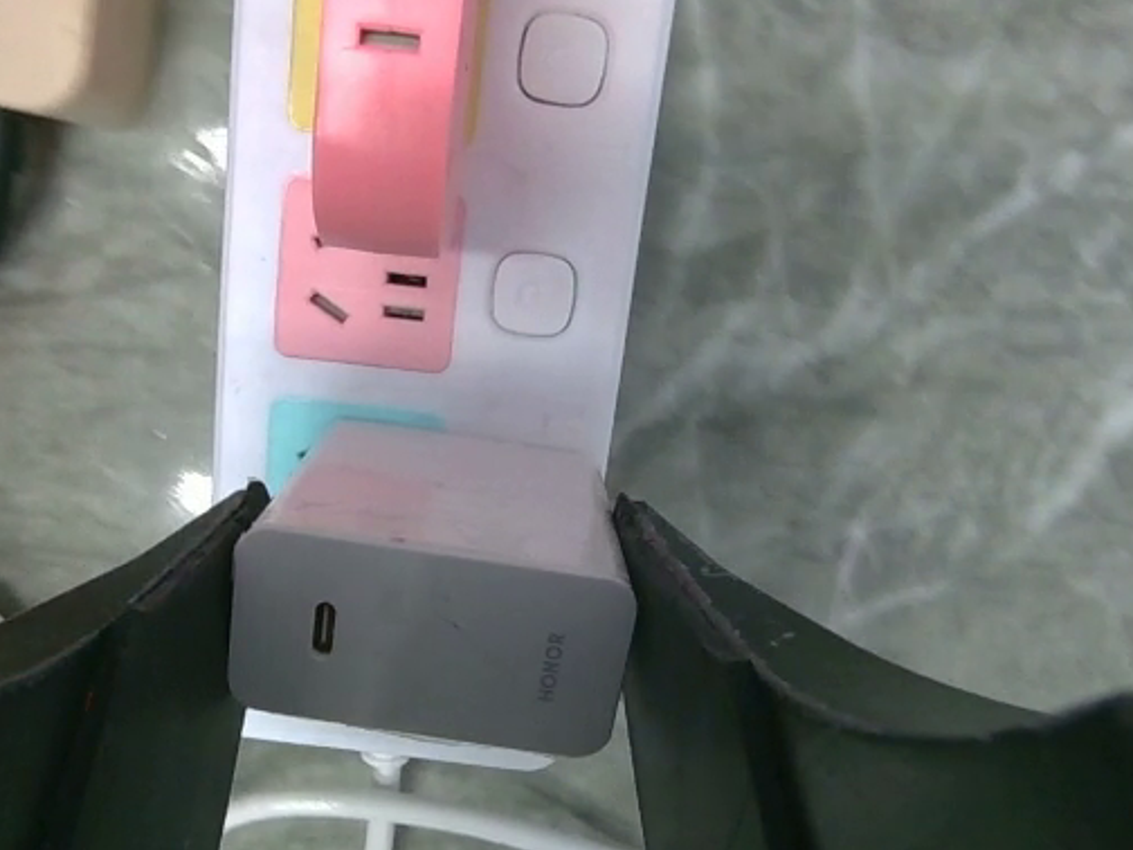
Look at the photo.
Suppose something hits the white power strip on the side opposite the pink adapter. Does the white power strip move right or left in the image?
Left
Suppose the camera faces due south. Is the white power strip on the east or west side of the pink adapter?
West
